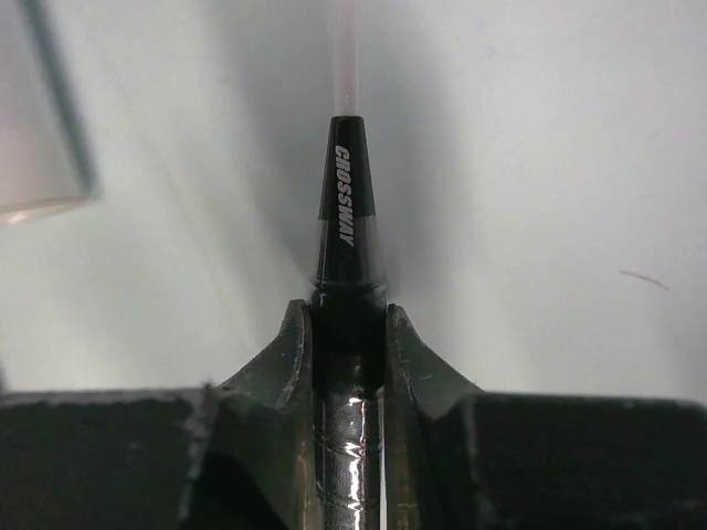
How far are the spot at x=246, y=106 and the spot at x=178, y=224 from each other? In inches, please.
Somewhere around 2 in.
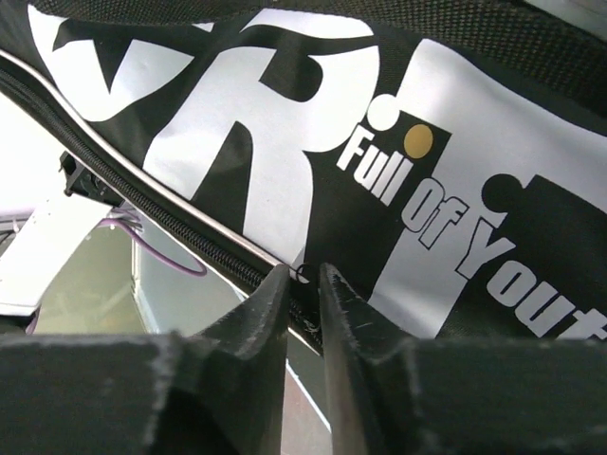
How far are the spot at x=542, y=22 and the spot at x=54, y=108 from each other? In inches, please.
Somewhere around 9 in.
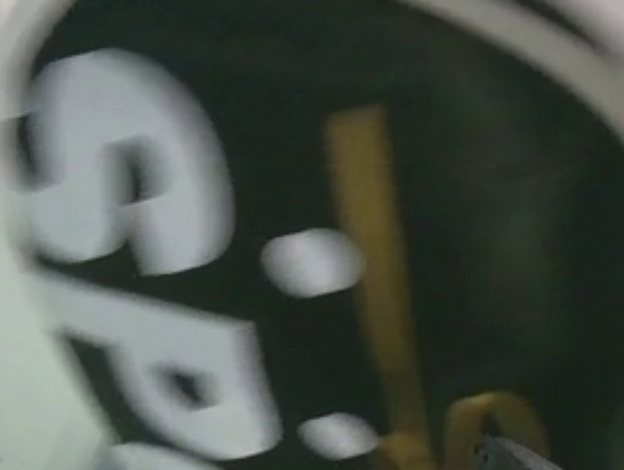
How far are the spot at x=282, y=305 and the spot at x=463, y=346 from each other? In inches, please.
Somewhere around 2 in.
